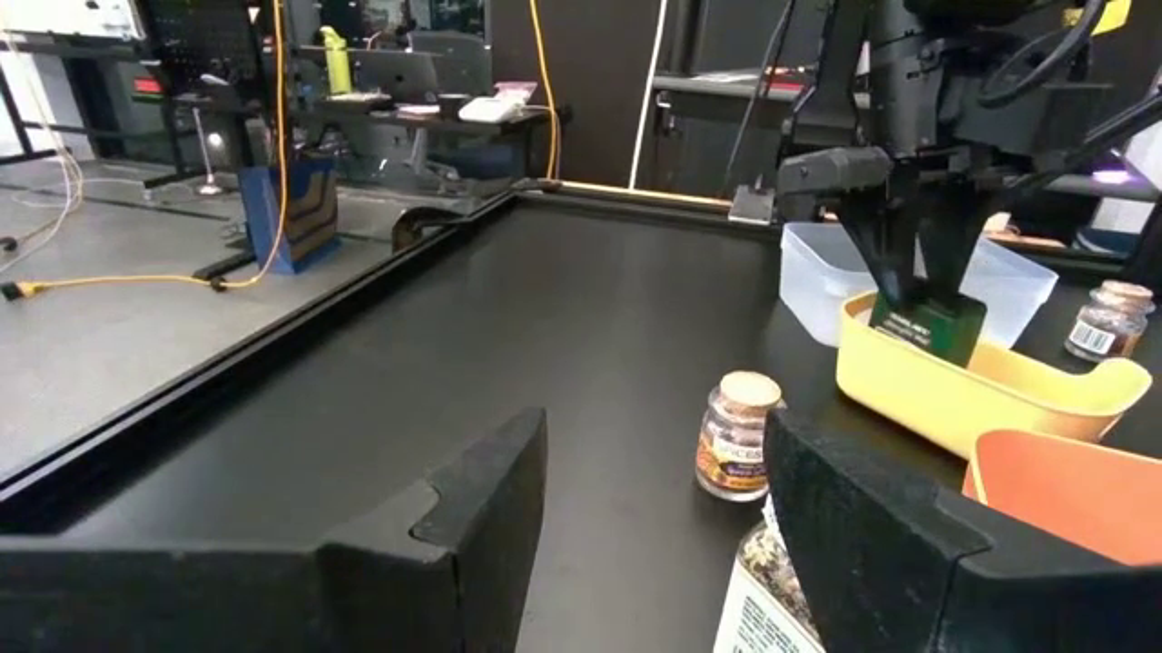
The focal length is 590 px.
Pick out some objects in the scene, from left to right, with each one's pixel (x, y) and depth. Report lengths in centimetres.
- green bottle: [338, 69], 239.2 cm
- computer monitor: [407, 77], 236.7 cm
- computer monitor: [462, 64], 248.6 cm
- spice bottle with label: [728, 458], 29.6 cm
- spice bottle with label: [765, 608], 17.3 cm
- yellow plastic bin: [1001, 389], 31.5 cm
- orange plastic bin: [1102, 501], 27.1 cm
- spice bottle with label: [1113, 323], 45.7 cm

